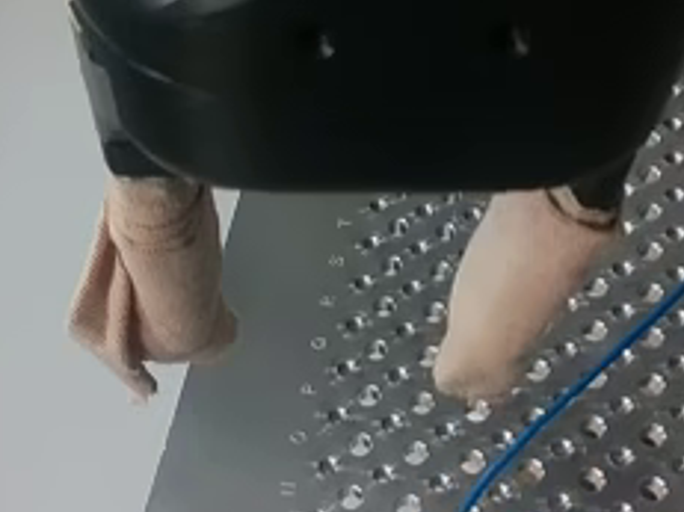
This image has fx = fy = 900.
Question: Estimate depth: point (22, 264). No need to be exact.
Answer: roughly 39 centimetres

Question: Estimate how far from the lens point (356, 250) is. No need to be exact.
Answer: roughly 38 centimetres

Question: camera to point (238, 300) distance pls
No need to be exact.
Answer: roughly 37 centimetres

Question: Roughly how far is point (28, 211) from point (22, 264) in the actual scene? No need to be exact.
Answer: roughly 3 centimetres

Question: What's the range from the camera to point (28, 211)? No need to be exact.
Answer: roughly 41 centimetres

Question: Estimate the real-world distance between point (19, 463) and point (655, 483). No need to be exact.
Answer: roughly 23 centimetres

